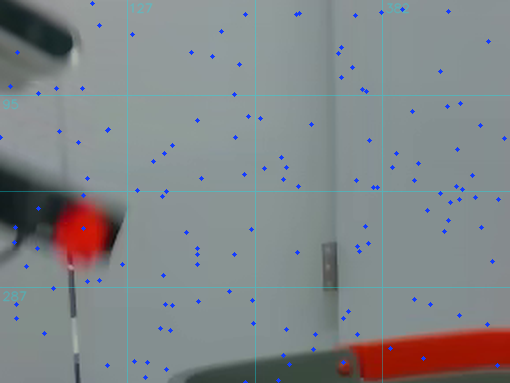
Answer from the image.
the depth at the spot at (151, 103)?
36.9 inches.
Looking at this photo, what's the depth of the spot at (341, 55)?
37.2 inches.
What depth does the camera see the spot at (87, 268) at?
36.8 inches.
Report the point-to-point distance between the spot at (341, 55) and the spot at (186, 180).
6.8 inches.
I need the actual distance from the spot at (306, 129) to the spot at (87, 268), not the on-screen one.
9.2 inches.
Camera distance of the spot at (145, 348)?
37.8 inches.
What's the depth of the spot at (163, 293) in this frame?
37.7 inches.
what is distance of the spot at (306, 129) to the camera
38.3 inches.
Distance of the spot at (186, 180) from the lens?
37.5 inches.
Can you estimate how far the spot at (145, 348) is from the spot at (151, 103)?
8.7 inches.
